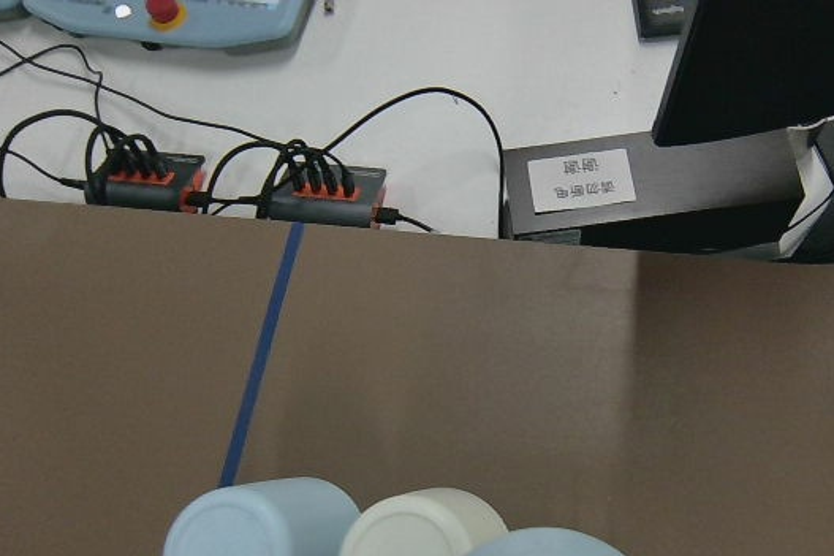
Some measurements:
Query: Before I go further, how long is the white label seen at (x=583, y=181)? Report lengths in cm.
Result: Roughly 8.0 cm at its longest.
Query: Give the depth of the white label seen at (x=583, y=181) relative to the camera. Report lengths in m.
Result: 0.581 m, roughly.
